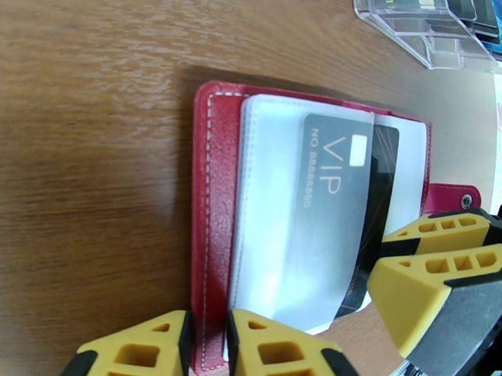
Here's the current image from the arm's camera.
(1) how much to move the arm left or right and up or down so it lines up with the red card holder at (215,180)
(in cm) Roughly is fine.
Solution: left: 0 centimetres, then up: 5 centimetres
(2) what is distance of the red card holder at (215,180) to the camera
(in cm) Roughly is fine.
Solution: 8 centimetres
